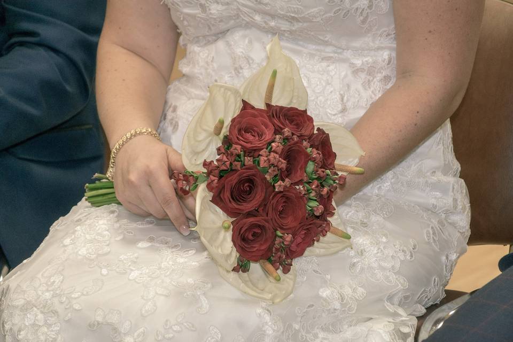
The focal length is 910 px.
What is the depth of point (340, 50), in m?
1.070
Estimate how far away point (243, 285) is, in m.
0.872
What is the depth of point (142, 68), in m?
1.165
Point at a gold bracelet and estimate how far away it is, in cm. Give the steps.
Position in the image: (124, 141)
Edges: (106, 175), (146, 127)
Apparent size = √((146 − 106)² + (175 − 127)²) = 62 px
True size ≈ 7.1 cm
Depth = focal length × true size ÷ apparent size = 910 × 7.1 ÷ 62 = 104.2 cm
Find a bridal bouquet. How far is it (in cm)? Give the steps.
Position in the image: (263, 178)
Edges: (263, 298), (270, 44)
Apparent size = √((270 − 263)² + (298 − 44)²) = 254 px
True size ≈ 23.8 cm
Depth = focal length × true size ÷ apparent size = 910 × 23.8 ÷ 254 = 85.3 cm
